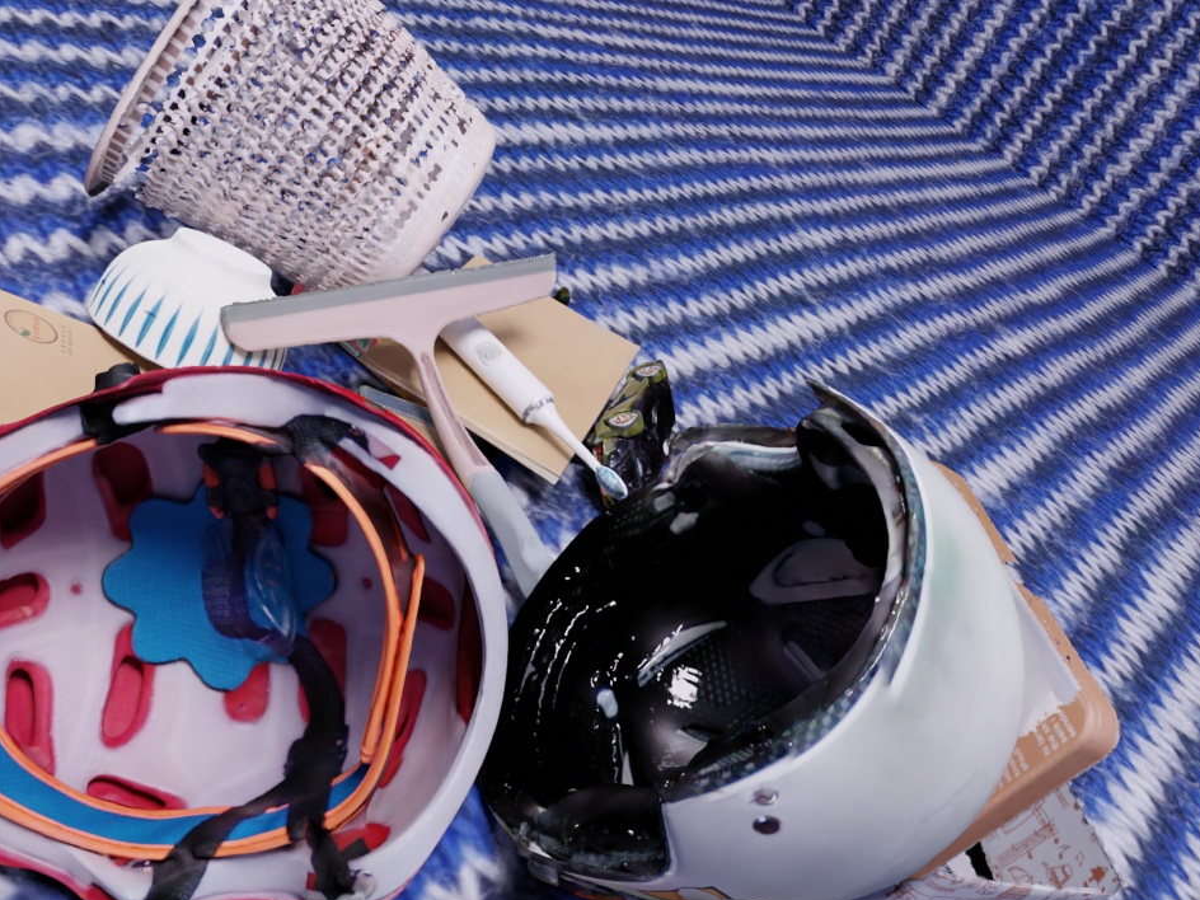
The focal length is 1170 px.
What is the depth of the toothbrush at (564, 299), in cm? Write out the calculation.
Edges: (556, 291), (586, 461)
True size across the line of sight ≈ 13.2 cm
Size in pixels = √((586 − 556)² + (461 − 291)²) = 173 px
Depth = focal length × true size / size in pixels = 1170 × 13.2 / 173 = 89.3 cm
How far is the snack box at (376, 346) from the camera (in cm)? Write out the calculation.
Edges: (292, 288), (478, 384)
True size across the line of sight ≈ 14.7 cm
Size in pixels = √((478 − 292)² + (384 − 288)²) = 209 px
Depth = focal length × true size / size in pixels = 1170 × 14.7 / 209 = 82.3 cm
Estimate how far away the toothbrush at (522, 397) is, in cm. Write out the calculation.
Edges: (453, 321), (627, 496)
True size across the line of sight ≈ 16.1 cm
Size in pixels = √((627 − 453)² + (496 − 321)²) = 247 px
Depth = focal length × true size / size in pixels = 1170 × 16.1 / 247 = 76.3 cm
